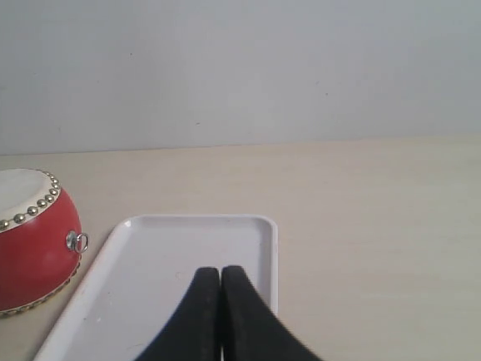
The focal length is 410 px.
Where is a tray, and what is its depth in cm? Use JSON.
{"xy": [157, 274], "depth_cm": 42.0}
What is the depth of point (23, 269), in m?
0.380
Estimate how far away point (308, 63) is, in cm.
60.0
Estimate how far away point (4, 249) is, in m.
0.364
